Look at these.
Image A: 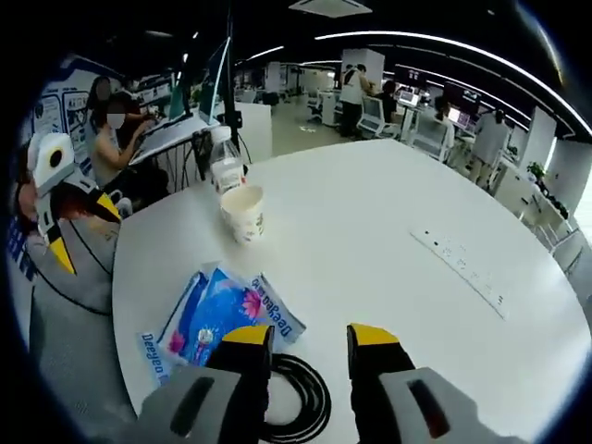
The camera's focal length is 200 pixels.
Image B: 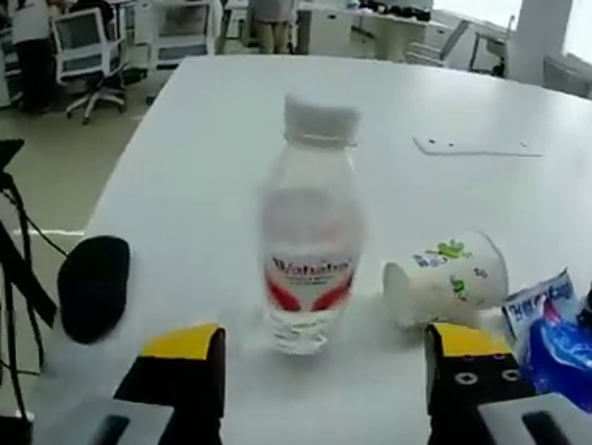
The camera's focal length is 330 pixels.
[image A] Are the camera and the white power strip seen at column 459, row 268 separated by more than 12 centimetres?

yes

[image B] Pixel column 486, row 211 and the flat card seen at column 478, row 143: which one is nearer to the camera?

pixel column 486, row 211

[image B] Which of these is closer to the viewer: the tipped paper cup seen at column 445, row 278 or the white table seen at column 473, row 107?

the tipped paper cup

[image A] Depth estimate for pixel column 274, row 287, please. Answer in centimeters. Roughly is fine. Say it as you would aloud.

twenty-seven centimetres

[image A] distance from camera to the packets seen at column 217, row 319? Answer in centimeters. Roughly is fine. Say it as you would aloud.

twenty centimetres

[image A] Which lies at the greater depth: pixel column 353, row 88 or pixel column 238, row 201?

pixel column 353, row 88

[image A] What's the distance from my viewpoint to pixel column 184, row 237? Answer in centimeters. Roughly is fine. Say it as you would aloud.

thirty-three centimetres

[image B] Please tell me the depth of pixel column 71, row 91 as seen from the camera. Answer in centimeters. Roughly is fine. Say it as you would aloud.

two hundred fifty-two centimetres

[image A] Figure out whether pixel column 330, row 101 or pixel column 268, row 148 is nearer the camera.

pixel column 268, row 148

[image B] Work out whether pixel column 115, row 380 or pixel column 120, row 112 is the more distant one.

pixel column 120, row 112

